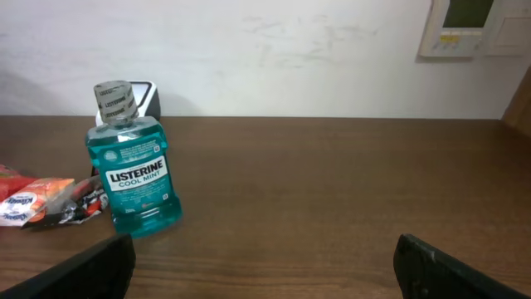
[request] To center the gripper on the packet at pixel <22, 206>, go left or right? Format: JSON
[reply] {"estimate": "left"}
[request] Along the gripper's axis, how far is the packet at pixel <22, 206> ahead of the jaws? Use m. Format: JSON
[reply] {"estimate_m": 0.172}
